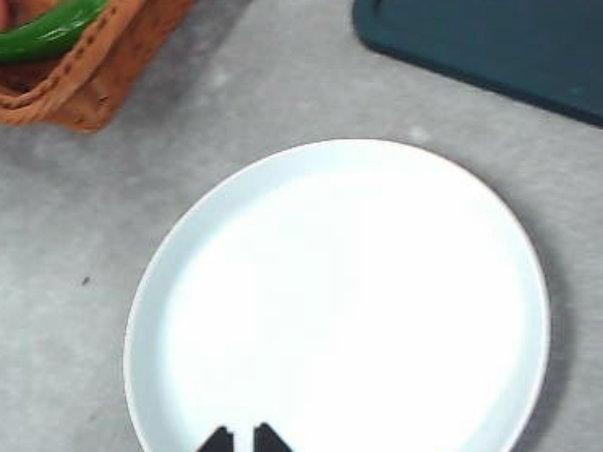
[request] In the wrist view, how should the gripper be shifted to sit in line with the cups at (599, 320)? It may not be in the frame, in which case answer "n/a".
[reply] n/a
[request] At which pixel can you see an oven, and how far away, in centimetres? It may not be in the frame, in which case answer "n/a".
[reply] n/a
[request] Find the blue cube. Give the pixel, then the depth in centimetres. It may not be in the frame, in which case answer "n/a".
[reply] n/a
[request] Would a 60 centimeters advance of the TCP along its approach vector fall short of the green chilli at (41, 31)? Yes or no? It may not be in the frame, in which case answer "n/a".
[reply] no
